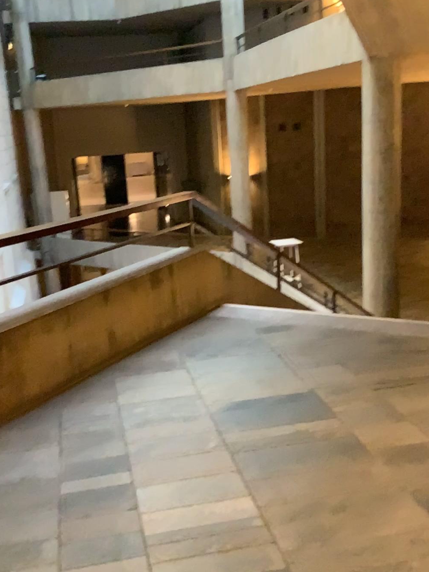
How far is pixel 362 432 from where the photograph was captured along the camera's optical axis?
325 cm

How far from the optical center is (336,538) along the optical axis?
246 centimetres

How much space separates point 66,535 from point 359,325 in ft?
9.50

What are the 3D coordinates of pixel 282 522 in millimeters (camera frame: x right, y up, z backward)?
(255, -889, -2580)

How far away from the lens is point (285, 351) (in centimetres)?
440

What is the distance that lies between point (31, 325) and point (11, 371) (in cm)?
28

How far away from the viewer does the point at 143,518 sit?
263cm

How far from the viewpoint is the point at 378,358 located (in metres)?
4.22

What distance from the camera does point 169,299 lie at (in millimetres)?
4937

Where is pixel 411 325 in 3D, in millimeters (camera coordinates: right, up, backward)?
(1390, -283, -4851)

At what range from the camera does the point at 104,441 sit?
3281 millimetres

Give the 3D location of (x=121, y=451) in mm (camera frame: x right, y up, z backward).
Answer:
(-432, -768, -3176)

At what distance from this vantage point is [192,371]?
414cm

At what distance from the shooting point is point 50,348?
3.91 metres
